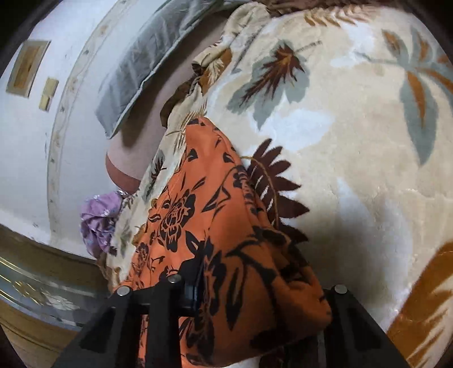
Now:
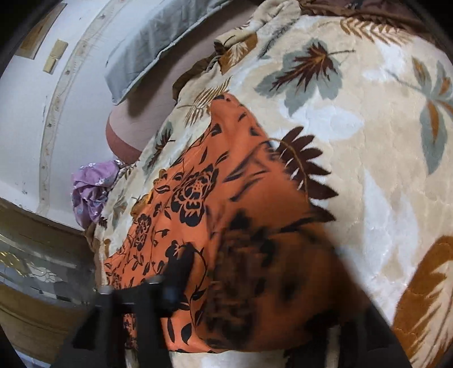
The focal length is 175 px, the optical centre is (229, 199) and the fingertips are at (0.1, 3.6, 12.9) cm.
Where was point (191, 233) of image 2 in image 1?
[174, 258]
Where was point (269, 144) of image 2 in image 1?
[241, 163]
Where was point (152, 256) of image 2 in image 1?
[151, 281]
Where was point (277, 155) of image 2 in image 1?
[244, 176]
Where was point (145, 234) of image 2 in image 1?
[144, 261]
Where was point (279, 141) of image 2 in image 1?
[250, 159]
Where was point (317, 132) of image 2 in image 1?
[285, 141]
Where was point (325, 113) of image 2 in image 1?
[292, 119]
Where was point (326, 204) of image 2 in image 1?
[297, 223]
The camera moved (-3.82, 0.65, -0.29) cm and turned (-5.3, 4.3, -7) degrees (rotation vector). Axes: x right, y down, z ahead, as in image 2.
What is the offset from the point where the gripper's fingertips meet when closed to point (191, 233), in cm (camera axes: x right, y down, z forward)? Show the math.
Same point in image 1: (174, 258)
Lens distortion: too large to triangulate
Estimated depth ≈ 18.4 cm
Right of the camera ≈ -4.2 cm
Down from the camera ≈ 3.6 cm
From the fingertips = (right, down, depth) − fingertips = (-4.2, 3.6, 18.4) − (0.1, 3.6, 12.9) = (-4.3, 0.0, 5.5) cm
Would closing now pinch that exact spot? no
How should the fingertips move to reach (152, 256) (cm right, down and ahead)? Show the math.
Same point in image 1: (151, 281)
Lens distortion: too large to triangulate
Estimated depth ≈ 22.5 cm
Right of the camera ≈ -11.2 cm
Down from the camera ≈ 8.1 cm
From the fingertips = (right, down, depth) − fingertips = (-11.2, 8.1, 22.5) − (0.1, 3.6, 12.9) = (-11.3, 4.5, 9.6) cm
Would closing now pinch that exact spot? no
